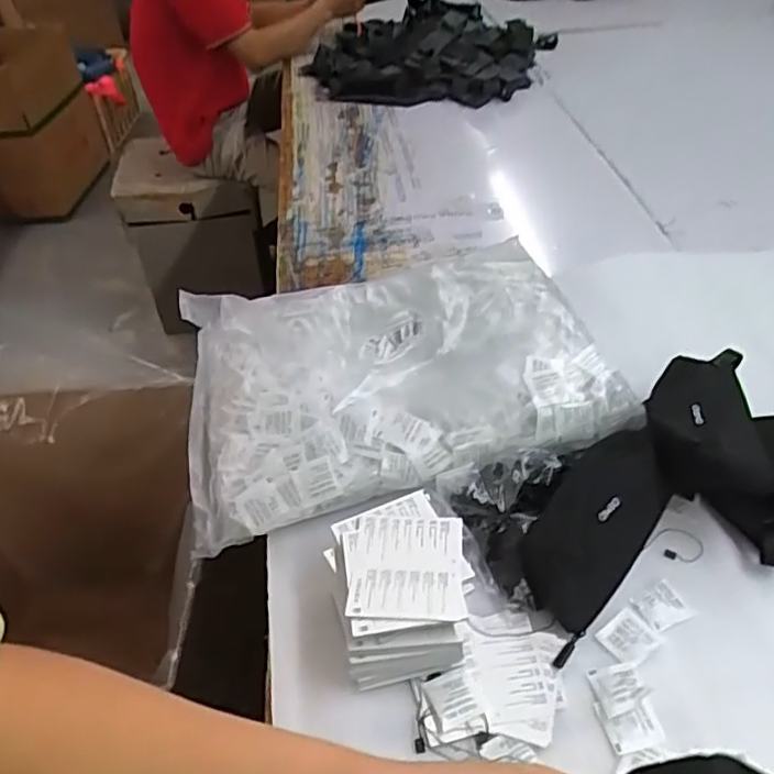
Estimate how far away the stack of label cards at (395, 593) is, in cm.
58.0
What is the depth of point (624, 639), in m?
0.57
